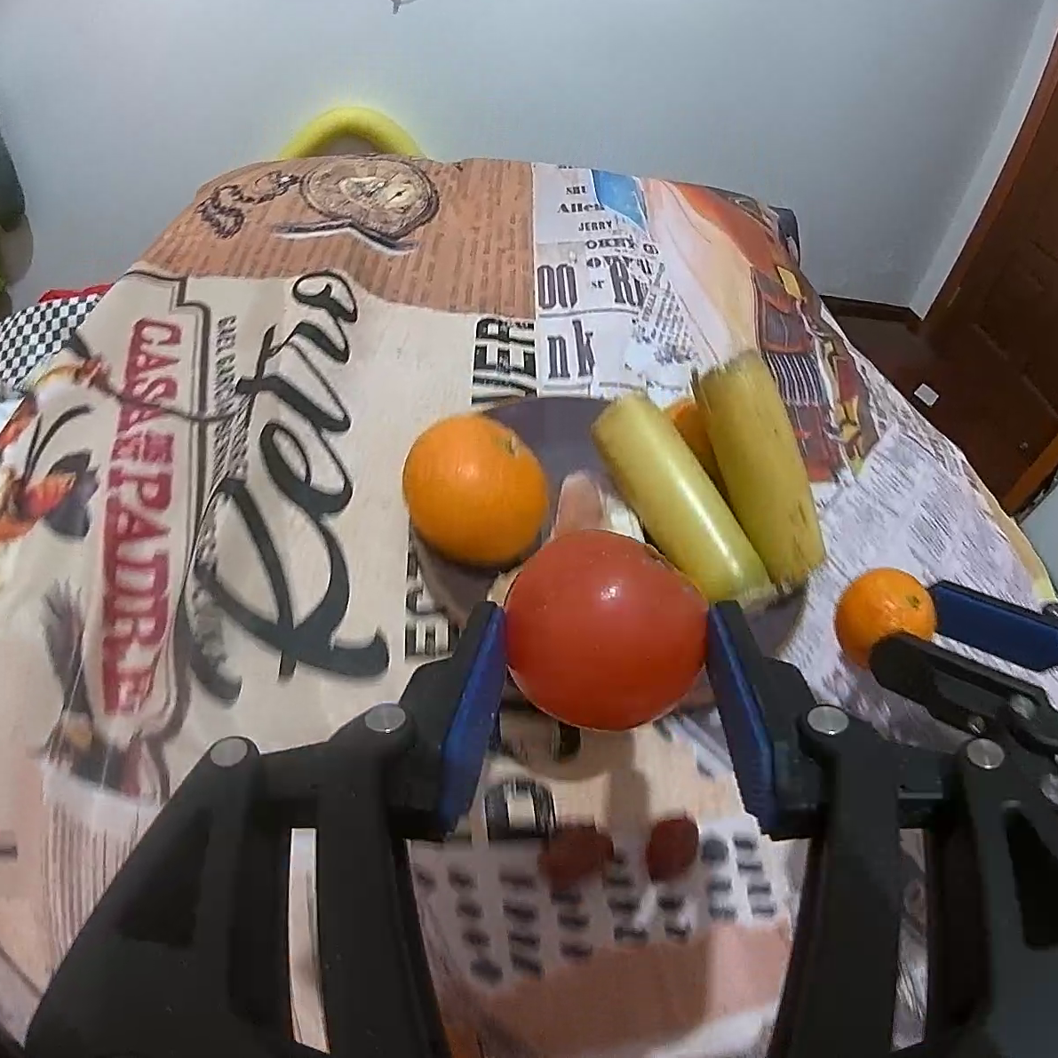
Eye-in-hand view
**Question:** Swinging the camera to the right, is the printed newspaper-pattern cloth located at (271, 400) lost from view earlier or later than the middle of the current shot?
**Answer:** earlier

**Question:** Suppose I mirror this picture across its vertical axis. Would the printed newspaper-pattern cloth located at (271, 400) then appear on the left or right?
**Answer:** right

